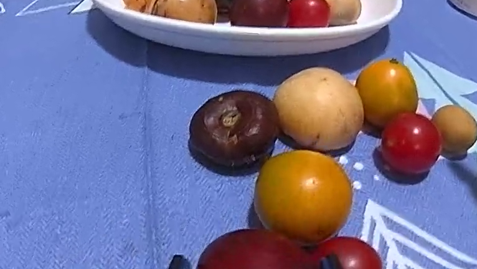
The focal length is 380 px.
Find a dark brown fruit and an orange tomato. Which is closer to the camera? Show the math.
Dark brown fruit: pixel (231, 128), depth ≈ 17.2 cm
Orange tomato: pixel (302, 194), depth ≈ 13.1 cm
Comparison: 13.1 < 17.2
Answer: orange tomato
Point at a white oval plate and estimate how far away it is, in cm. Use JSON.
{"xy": [373, 23], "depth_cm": 22.1}
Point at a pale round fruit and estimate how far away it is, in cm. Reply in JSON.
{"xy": [317, 107], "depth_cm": 17.6}
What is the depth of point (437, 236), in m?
0.163
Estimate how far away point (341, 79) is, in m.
0.185
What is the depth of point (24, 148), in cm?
17.9
